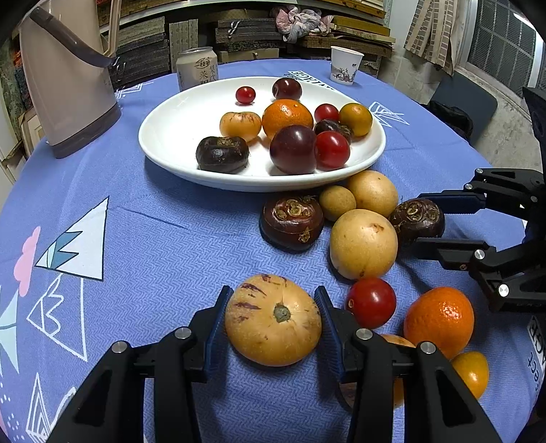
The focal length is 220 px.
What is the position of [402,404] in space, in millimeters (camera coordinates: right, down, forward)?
(62, 86, 64)

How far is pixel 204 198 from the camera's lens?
170 millimetres

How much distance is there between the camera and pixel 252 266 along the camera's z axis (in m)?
0.137

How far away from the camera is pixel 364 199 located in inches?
5.95

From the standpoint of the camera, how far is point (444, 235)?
16.1 cm

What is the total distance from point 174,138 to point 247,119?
0.280ft

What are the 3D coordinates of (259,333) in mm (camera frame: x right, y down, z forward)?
(-6, 46, 83)

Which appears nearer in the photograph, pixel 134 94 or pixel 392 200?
pixel 392 200

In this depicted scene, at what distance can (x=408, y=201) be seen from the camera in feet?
0.466

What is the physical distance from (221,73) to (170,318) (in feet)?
1.628

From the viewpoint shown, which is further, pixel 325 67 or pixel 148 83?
pixel 325 67

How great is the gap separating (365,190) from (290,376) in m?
0.132

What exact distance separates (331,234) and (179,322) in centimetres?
10.6

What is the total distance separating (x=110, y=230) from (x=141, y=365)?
13.5cm

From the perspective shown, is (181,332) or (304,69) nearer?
(181,332)

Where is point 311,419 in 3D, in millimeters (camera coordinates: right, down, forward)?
(20, 103, 80)

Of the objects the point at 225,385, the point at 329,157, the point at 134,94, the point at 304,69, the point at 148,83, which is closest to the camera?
the point at 225,385

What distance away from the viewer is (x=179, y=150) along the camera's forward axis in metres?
0.198

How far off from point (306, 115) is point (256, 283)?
0.510 ft

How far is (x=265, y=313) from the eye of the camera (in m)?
0.089

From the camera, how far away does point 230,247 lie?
146 millimetres

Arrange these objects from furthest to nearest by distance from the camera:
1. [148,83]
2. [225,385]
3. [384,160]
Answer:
[148,83], [384,160], [225,385]

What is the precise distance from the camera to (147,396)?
0.080 meters
